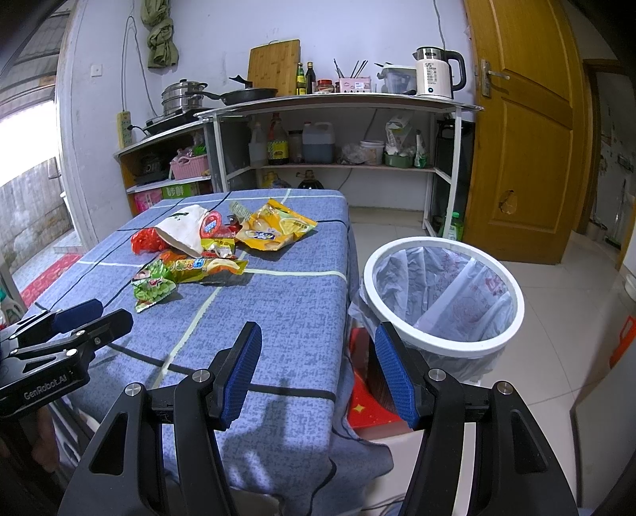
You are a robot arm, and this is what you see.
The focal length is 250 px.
**Question:** Find a white-rimmed bin and give the pixel.
**Answer:** column 441, row 294

